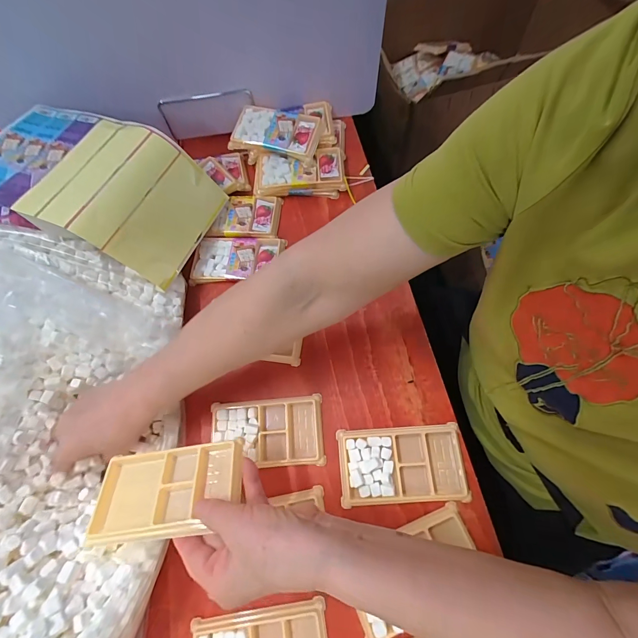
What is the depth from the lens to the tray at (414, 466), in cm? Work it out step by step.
Opposite edges: (340, 471), (463, 463)
True span across the view ≈ 13.9 cm
Apparent span = √((463 - 340)² + (471 - 463)²) = 123 px
Focal length ≈ 330 px
Distance from the camera = focal length × true span / apparent span = 330 × 13.9 / 123 = 37.3 cm
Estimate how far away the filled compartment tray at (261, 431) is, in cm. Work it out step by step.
Opposite edges: (211, 438), (322, 430)
True span across the view ≈ 13.4 cm
Apparent span = √((322 - 211)² + (438 - 430)²) = 111 px
Distance from the camera = focal length × true span / apparent span = 330 × 13.4 / 111 = 39.8 cm
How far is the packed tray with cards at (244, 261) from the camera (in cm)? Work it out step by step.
Opposite edges: (195, 251), (283, 251)
True span across the view ≈ 12.8 cm
Apparent span = 283 - 195 = 88 px
Distance from the camera = focal length × true span / apparent span = 330 × 12.8 / 88 = 48.0 cm
